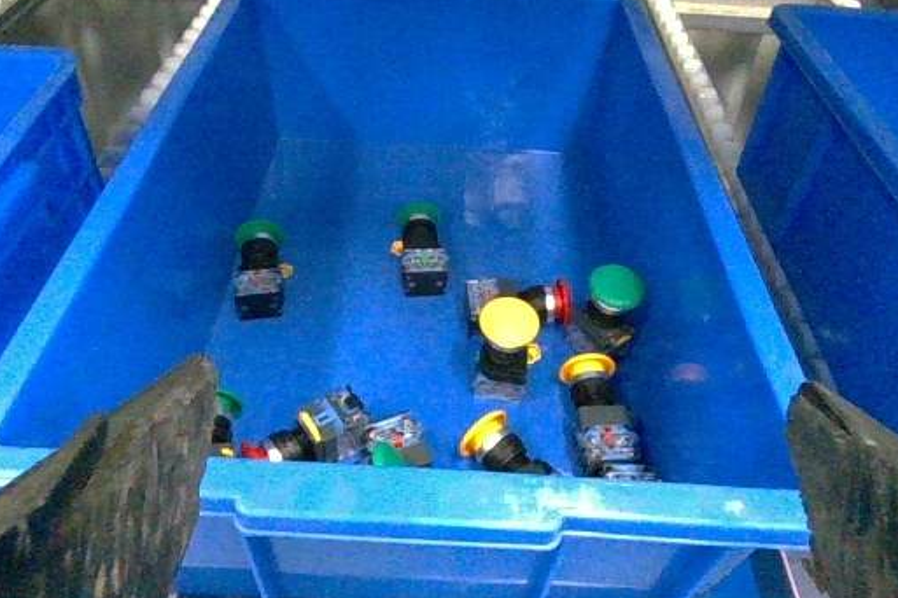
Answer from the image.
I'd like to know the width of the yellow button at (508, 324). Give it in mm.
Roughly 41 millimeters.
For the red button at (557, 303) and the yellow button at (508, 324), which is farther from the camera?
The red button.
